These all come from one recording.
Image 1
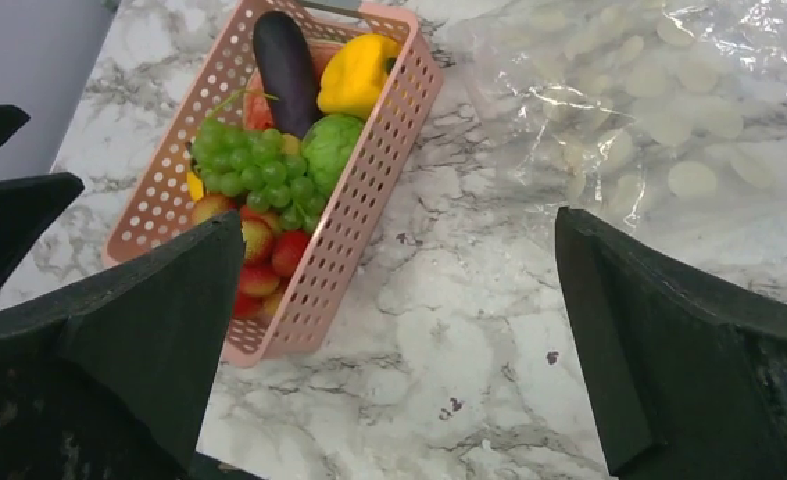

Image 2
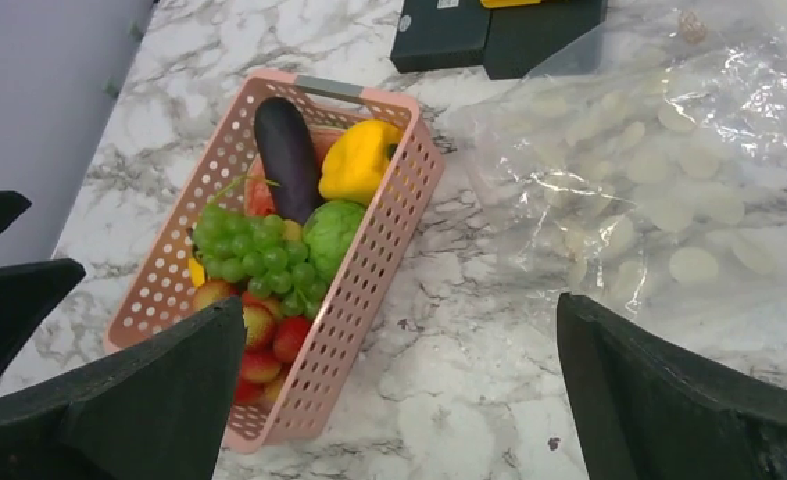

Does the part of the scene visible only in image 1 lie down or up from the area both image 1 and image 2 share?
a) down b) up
a)
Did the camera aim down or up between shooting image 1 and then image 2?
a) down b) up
b)
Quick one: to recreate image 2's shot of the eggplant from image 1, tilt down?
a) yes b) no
b)
